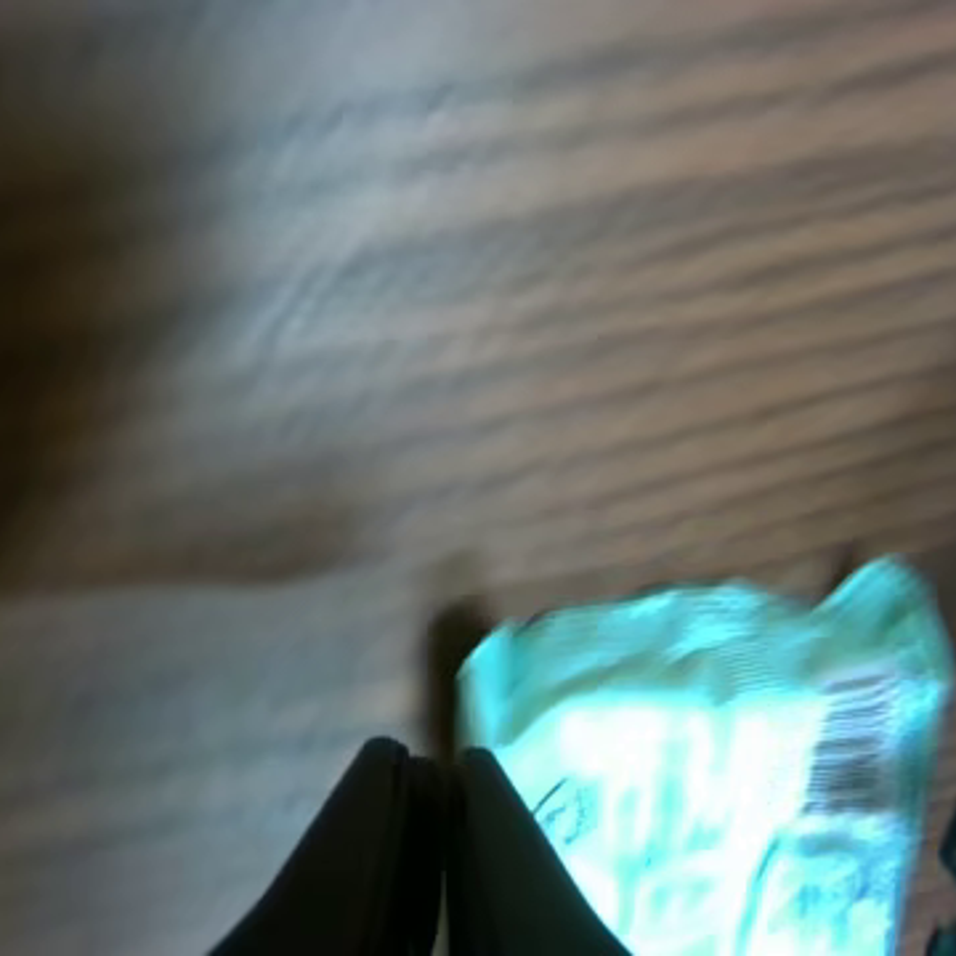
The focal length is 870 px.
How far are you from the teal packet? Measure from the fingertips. approximately 2.2 inches
